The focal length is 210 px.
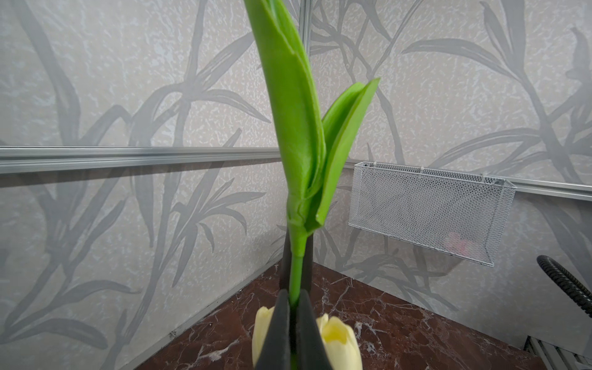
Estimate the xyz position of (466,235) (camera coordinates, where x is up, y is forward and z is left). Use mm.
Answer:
(-126, 547, -453)

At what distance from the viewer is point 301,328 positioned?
0.070 meters

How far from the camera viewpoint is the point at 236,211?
0.628 metres

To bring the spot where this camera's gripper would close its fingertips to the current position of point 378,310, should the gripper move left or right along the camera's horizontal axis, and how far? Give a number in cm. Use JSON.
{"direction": "right", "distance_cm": 23.6}

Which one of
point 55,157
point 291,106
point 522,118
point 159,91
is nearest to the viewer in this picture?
point 291,106

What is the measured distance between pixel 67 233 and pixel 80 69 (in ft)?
0.783

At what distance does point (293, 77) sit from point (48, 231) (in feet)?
1.491

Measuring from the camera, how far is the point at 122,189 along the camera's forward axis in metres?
0.381

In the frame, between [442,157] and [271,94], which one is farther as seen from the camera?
[442,157]

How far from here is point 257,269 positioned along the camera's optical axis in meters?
0.748

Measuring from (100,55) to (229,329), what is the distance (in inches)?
22.11

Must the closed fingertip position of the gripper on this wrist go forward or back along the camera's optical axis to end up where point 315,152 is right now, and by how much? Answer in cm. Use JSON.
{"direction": "back", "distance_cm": 1.8}

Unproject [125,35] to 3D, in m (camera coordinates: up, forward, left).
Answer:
(0.235, 0.350, 0.286)

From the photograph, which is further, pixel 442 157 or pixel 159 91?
pixel 442 157

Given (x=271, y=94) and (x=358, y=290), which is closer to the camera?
(x=271, y=94)

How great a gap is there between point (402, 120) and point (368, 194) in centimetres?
23.3

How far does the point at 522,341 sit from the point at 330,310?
0.505m

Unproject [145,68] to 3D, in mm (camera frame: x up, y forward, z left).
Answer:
(199, 381, 276)

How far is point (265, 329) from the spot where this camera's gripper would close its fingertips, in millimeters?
53

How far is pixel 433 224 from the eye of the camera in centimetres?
59.1

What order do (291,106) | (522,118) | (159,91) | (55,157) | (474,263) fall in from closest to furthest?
(291,106) → (55,157) → (159,91) → (522,118) → (474,263)

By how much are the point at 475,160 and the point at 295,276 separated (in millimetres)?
674

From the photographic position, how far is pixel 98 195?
0.353 m

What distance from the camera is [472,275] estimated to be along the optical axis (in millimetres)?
583

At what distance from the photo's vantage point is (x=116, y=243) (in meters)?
0.386

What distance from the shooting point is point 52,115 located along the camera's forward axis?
297 millimetres

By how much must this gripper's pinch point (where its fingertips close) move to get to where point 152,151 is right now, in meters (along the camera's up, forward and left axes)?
(0.105, 0.278, 0.256)
